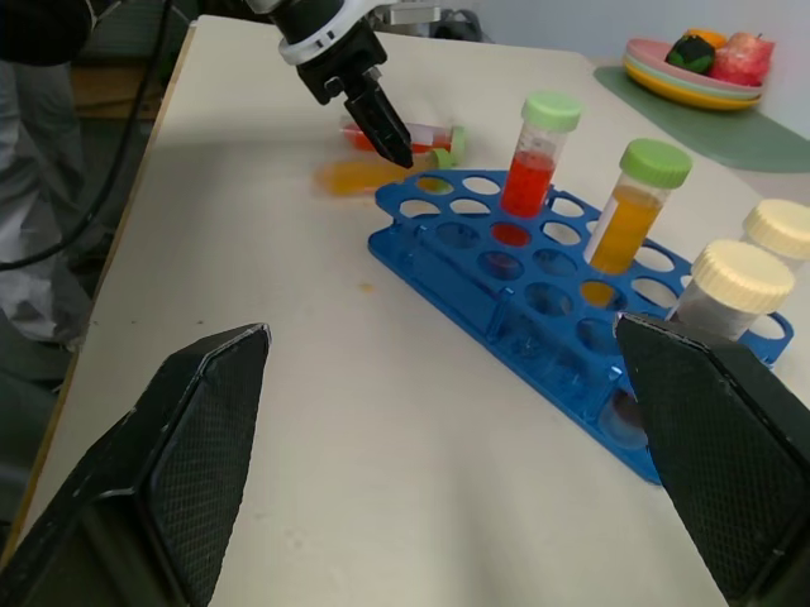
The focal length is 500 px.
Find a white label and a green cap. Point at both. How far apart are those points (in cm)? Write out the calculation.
White label: pixel (611, 205), depth ≈ 27.7 cm
Green cap: pixel (653, 163), depth ≈ 24.7 cm
Gap in the image plane ≈ 1.7 cm
Depth gap = 27.7 - 24.7 = 3.0 cm
Straight-line distance = sqrt(gap in the image plane^2 + depth gap^2) = sqrt(1.7^2 + 3.0^2) = 3.4 cm
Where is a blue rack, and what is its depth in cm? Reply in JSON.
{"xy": [515, 297], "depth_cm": 27.1}
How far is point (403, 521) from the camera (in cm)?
22.1
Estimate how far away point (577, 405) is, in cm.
26.8
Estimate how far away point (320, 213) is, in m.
0.384
